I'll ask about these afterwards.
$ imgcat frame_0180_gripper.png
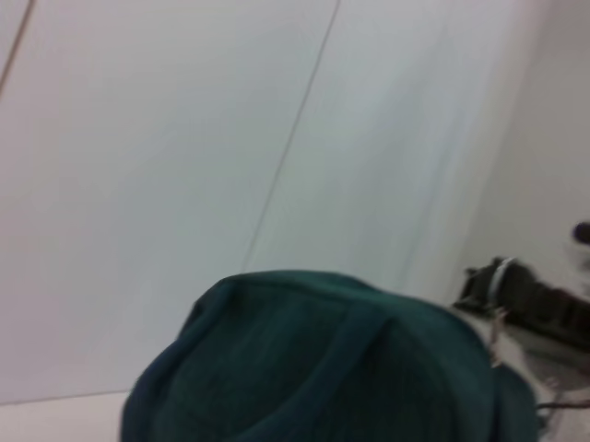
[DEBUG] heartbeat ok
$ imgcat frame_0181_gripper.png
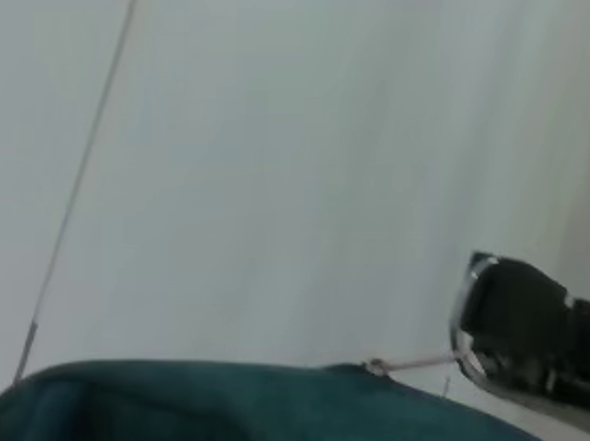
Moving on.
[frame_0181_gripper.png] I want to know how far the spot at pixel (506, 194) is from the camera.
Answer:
Approximately 140.4 centimetres.
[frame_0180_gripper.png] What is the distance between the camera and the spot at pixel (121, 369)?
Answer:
Approximately 59.7 centimetres.
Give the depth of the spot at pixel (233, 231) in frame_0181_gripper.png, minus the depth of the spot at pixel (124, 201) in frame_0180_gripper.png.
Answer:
32.8 centimetres.
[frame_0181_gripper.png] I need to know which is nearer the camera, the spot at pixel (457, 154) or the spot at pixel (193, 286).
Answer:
The spot at pixel (193, 286).
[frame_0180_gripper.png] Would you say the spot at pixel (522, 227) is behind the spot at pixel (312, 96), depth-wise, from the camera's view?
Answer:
Yes.
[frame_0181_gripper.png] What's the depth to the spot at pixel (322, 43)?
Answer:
Approximately 89.4 centimetres.
